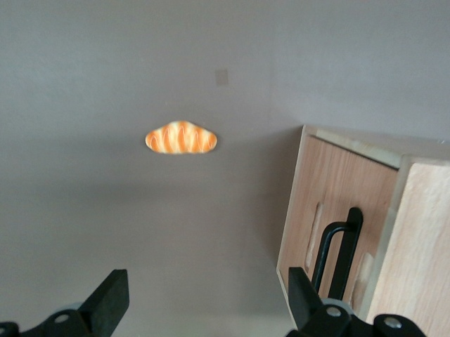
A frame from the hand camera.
The physical width of the striped orange bread roll comes out to 63 millimetres.
Physically, the striped orange bread roll is about 136 millimetres in length.
Looking at the black bar handle and the striped orange bread roll, the one further back is the striped orange bread roll.
